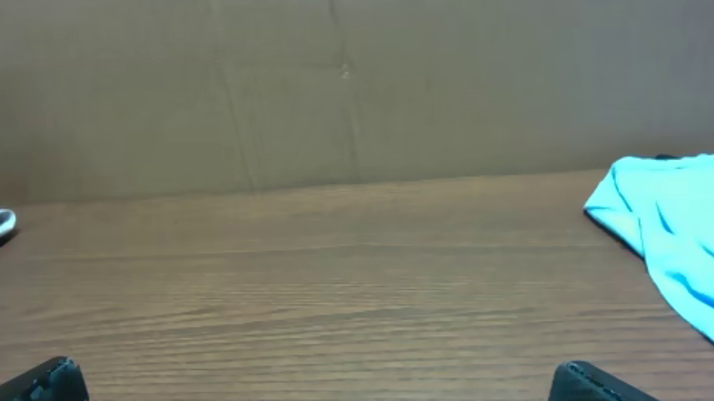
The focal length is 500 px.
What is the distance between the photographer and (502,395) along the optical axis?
1.050ft

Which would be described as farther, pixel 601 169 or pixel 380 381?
pixel 601 169

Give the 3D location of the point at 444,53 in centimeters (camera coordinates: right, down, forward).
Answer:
(9.9, -16.8, 57.9)

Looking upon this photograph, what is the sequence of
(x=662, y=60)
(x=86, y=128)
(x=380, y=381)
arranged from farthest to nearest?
(x=86, y=128)
(x=662, y=60)
(x=380, y=381)

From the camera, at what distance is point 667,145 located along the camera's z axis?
0.601 m

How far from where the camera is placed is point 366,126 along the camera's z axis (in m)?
0.626

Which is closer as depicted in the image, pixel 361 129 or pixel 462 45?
pixel 462 45

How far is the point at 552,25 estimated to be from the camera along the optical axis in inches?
21.92

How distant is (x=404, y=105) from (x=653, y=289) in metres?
0.328

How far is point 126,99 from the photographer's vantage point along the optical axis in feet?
2.092

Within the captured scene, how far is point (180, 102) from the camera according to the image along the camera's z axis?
2.072ft

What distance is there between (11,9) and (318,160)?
437mm

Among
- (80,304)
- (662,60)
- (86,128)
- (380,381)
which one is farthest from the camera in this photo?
(86,128)

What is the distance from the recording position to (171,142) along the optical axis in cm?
65.9

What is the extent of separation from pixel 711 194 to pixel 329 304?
1.221ft

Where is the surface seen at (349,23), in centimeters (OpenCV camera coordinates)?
(-1.0, -20.2, 57.3)

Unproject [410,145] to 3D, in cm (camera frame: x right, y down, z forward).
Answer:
(6.6, -6.9, 63.2)

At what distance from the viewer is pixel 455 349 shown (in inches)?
14.25

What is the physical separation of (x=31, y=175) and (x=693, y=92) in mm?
871

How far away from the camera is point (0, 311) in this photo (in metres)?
0.471

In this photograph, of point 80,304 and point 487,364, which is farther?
point 80,304

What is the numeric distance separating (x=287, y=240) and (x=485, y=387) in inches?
10.71

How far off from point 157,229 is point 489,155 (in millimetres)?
419
